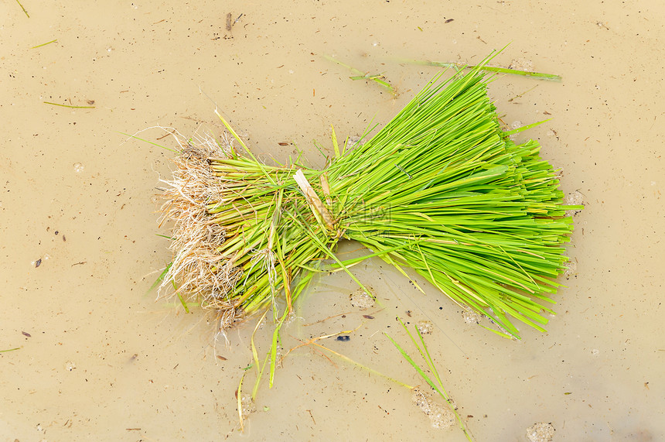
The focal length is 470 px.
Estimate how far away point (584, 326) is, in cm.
42.2
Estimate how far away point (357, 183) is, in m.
0.388
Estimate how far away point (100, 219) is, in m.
0.440
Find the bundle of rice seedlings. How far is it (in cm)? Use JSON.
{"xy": [380, 206], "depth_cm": 38.9}
